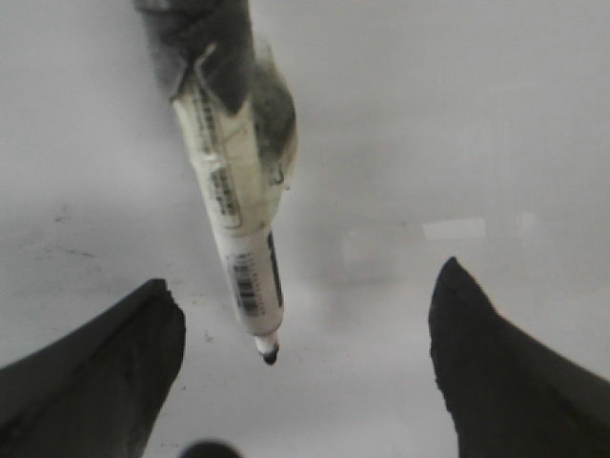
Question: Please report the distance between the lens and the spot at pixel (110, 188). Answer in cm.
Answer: 13

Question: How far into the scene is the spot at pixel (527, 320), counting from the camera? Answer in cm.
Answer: 18

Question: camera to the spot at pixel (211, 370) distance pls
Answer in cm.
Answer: 18

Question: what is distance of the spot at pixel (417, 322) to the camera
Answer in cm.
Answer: 17

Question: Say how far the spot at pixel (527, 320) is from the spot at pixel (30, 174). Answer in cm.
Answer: 17

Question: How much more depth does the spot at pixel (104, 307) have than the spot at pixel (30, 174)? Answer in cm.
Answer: 3

